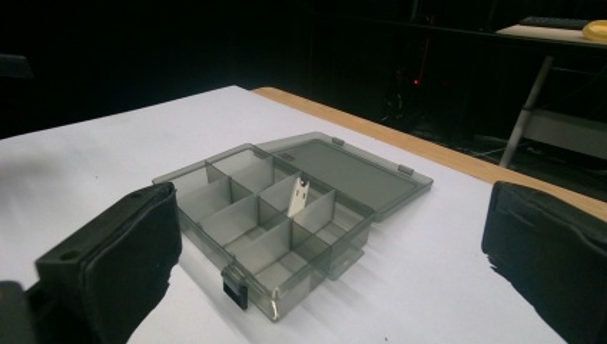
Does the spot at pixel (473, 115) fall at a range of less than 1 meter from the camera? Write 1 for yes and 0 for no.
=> 0
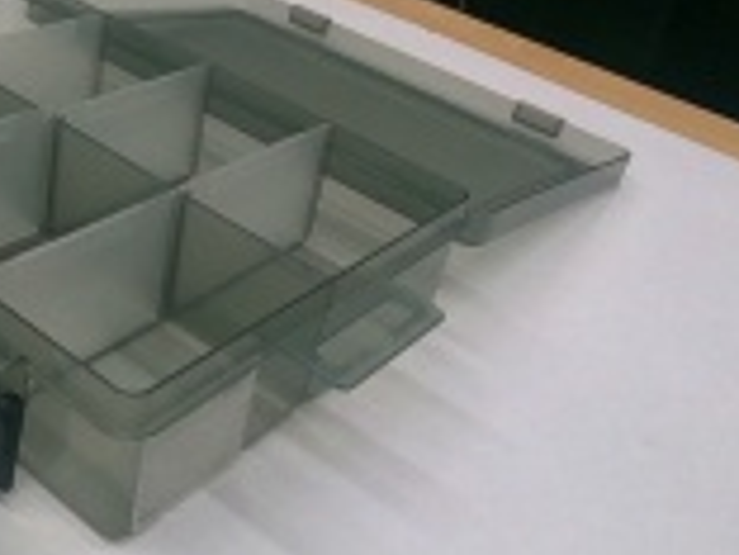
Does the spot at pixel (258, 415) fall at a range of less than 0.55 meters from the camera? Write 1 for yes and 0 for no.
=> 1
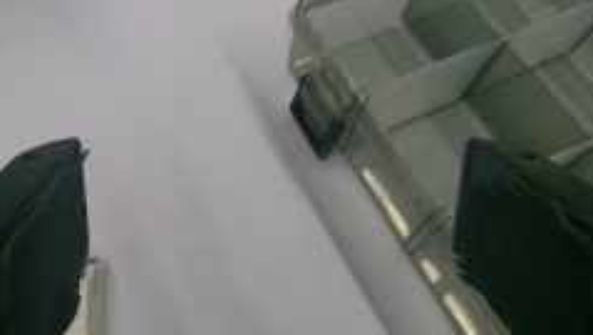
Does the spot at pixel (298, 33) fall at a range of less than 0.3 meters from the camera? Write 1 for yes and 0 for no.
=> 1
